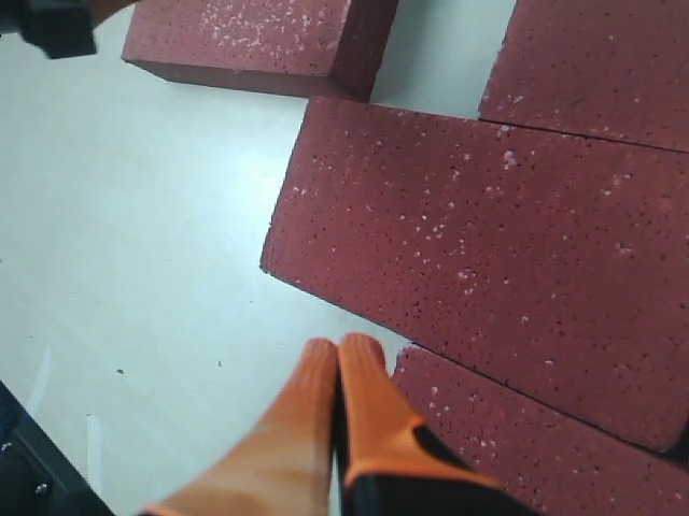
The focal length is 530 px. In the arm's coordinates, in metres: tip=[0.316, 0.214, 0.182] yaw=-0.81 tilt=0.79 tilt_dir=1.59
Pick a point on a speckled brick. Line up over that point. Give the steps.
Speckled brick: pixel (524, 252)
Where the gripper would land: (532, 348)
Offset right in the image ≈ -0.002 m
Offset up in the image ≈ 0.045 m
Image right, in the arm's axes = (cos(yaw), sin(yaw)) = (cos(-0.81), sin(-0.81)) = (0.689, -0.724)
Image up, in the arm's axes = (-sin(yaw), cos(yaw)) = (0.724, 0.689)
Move = offset right · image right + offset up · image up = -0.002 · (0.689, -0.724) + 0.045 · (0.724, 0.689) = (0.031, 0.032) m
New position = tip + move = (0.316, 0.214) + (0.031, 0.032) = (0.347, 0.246) m
Distance to move = √(0.031² + 0.032²) = 0.045 m
Lined up before the move (within 0.02 m)? 0.045 ≥ 0.02, so no
